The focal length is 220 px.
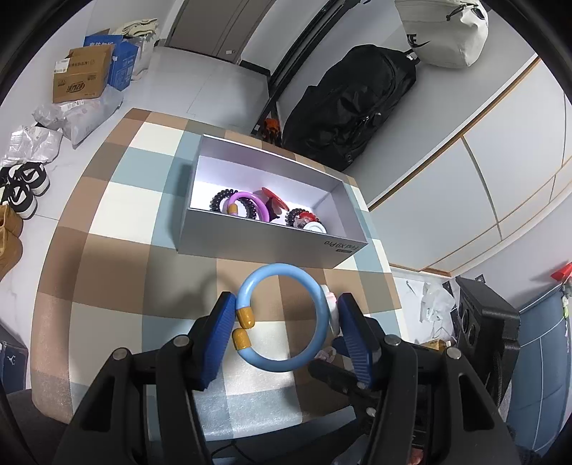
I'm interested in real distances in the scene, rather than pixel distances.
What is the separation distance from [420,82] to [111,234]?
2.296ft

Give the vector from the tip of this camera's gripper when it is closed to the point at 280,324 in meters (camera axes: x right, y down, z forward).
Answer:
(-0.004, 0.041, 0.067)

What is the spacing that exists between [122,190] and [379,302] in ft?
1.140

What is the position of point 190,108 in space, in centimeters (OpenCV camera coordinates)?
(-53.1, -75.7, 98.3)

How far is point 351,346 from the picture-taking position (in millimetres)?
87

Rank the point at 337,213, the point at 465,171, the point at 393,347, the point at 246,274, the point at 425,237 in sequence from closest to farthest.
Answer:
the point at 393,347, the point at 246,274, the point at 337,213, the point at 465,171, the point at 425,237

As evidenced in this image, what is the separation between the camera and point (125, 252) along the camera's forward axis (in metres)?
0.152

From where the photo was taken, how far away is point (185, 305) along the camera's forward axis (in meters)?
0.161

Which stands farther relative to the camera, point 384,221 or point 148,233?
point 384,221

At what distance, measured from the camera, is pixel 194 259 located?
187 millimetres

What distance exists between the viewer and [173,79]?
105.8 cm

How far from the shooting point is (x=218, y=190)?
0.785 ft

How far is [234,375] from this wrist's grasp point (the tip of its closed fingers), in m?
0.084

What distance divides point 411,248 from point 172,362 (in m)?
0.956

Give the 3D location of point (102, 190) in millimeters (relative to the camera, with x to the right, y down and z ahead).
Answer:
(-183, -54, 160)

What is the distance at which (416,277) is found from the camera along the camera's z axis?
1.225 metres

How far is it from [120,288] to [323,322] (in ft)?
0.502

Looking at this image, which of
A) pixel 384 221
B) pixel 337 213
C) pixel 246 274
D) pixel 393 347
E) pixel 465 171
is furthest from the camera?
pixel 384 221

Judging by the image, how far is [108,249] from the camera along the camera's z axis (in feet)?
0.470

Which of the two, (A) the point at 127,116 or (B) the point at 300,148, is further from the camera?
(B) the point at 300,148

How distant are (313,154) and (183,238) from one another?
0.492 metres

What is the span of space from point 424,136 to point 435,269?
110.7 centimetres

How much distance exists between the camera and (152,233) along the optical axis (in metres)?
0.175

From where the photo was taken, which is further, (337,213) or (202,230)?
(337,213)

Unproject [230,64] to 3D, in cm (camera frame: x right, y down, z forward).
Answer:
(-57.9, -186.9, 168.2)

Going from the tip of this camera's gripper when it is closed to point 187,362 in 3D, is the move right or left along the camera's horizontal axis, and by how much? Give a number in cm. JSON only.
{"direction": "left", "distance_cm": 3.5}

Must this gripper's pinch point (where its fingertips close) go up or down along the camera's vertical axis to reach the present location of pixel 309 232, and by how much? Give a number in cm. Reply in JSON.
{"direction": "up", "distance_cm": 4.5}
